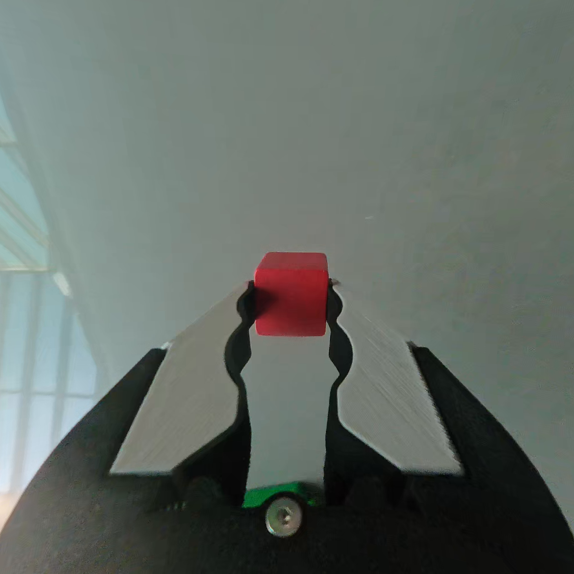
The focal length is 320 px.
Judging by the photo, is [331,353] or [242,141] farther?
[242,141]

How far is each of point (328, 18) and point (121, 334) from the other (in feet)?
0.810

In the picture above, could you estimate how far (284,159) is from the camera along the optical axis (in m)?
0.194

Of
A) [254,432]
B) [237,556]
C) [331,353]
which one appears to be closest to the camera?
[237,556]

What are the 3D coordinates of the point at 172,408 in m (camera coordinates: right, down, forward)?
(-0.027, 0.029, 0.074)

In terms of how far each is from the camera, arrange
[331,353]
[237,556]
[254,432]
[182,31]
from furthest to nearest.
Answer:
[254,432], [182,31], [331,353], [237,556]

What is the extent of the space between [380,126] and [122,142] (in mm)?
154

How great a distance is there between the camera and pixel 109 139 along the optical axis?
20.6cm

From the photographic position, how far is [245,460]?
7.4 cm

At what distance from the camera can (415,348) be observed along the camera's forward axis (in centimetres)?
9.3

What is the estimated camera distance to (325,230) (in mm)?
204

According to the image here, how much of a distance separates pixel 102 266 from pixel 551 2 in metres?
0.291

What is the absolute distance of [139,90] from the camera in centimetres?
19.4

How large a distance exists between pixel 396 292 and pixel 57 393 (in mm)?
314

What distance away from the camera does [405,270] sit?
8.03 inches

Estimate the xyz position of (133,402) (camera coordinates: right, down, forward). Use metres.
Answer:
(-0.037, 0.029, 0.075)

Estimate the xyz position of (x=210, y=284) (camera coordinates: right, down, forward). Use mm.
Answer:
(-54, 0, 229)

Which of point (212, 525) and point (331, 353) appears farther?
point (331, 353)

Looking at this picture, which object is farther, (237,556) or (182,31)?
(182,31)

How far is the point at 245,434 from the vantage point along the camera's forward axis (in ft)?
0.228

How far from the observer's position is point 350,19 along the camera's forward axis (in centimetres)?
16.8

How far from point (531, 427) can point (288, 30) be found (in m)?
0.304

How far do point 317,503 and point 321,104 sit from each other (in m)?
0.328
